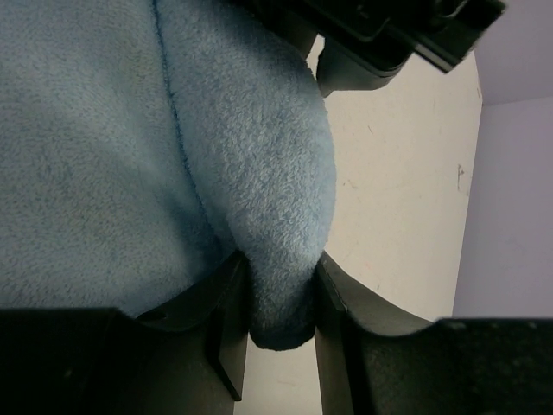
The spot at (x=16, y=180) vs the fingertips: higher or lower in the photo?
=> higher
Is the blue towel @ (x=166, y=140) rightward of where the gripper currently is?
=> no
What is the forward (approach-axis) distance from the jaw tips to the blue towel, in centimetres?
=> approximately 2.2 cm
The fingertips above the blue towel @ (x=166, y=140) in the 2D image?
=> no
